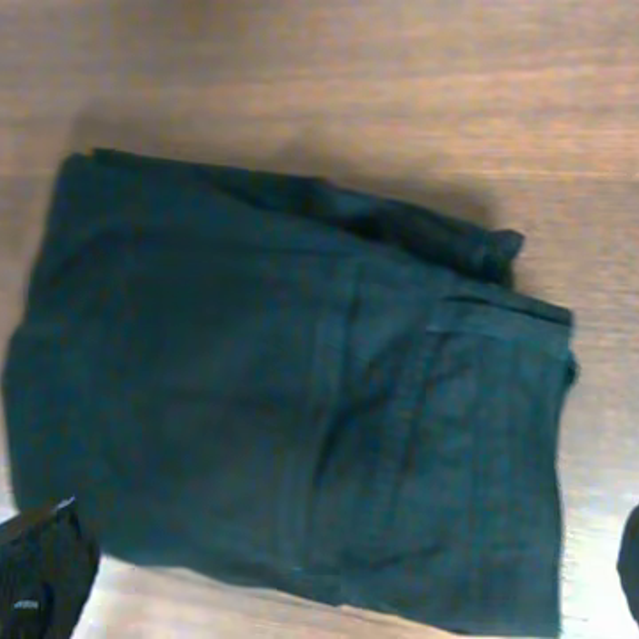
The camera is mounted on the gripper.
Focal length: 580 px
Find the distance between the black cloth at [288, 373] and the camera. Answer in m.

0.274 m.

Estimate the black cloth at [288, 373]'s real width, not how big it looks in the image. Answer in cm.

20.9 cm.

